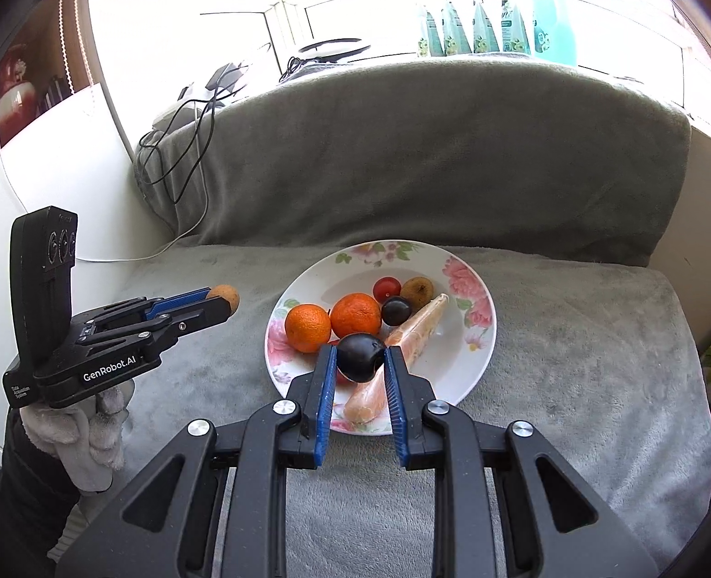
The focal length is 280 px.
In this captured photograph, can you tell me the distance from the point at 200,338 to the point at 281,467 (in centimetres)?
26.0

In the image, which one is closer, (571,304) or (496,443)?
(496,443)

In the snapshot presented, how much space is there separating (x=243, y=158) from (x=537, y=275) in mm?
360

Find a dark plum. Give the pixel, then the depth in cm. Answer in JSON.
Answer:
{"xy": [361, 357], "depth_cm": 12.0}

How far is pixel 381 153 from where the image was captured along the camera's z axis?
0.846ft

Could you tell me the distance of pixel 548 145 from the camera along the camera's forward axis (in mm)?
186

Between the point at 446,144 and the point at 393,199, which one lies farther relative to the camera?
the point at 393,199

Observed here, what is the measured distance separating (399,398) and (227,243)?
417mm

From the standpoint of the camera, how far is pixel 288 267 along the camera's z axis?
32.3cm

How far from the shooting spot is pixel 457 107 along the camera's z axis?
0.20m

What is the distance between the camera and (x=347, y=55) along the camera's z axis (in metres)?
0.53

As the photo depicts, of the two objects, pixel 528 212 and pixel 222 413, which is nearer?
pixel 222 413

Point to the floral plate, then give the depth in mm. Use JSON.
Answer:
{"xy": [465, 380], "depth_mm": 160}

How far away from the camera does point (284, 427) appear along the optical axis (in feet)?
0.24

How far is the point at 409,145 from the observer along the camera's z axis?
0.794 ft

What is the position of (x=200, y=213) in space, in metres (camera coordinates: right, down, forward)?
(-0.271, -0.129, 0.425)

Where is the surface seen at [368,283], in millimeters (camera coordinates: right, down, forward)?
(12, -5, 261)

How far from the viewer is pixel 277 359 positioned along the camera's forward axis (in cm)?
20.4

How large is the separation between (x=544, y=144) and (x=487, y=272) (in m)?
0.14
